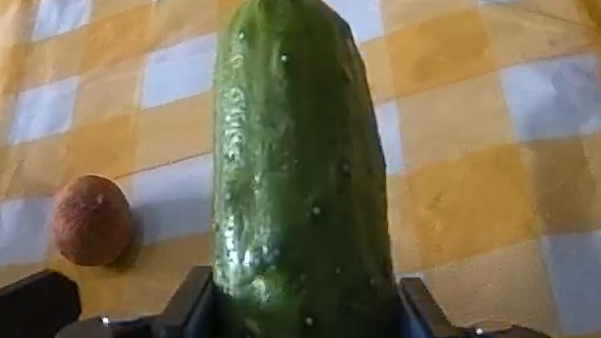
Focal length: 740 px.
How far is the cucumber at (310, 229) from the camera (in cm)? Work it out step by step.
Physical size ~ 3.3 cm
Endpoints: (211, 232), (388, 227)
Apparent size = sqrt((388 - 211)**2 + (232 - 227)**2) = 177 px
Distance from the camera = focal length * physical size / apparent size = 740 * 3.3 / 177 = 13.8 cm
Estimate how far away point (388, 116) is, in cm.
22.5
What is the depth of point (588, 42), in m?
0.21
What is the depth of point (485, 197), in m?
0.20
